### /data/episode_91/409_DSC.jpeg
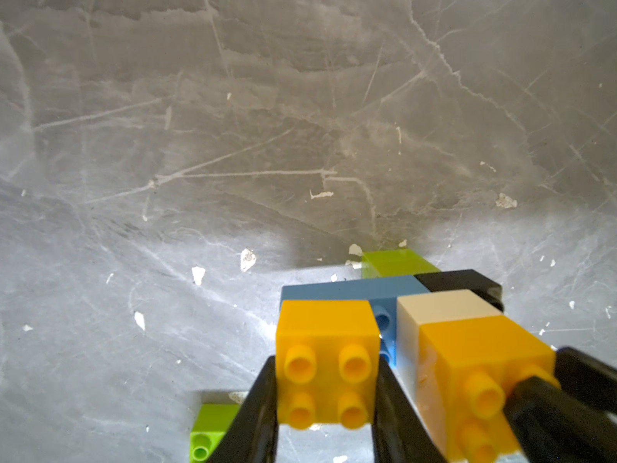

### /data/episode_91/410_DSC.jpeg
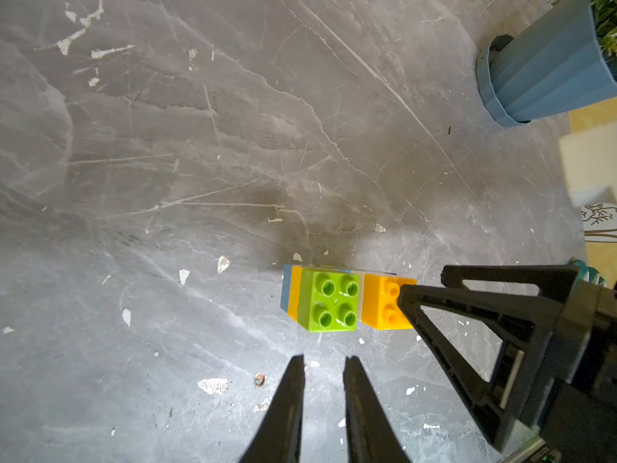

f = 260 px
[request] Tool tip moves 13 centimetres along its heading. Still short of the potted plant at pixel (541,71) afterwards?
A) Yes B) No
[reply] A)
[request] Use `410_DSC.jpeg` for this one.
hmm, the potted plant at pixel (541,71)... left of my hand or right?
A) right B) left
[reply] A)
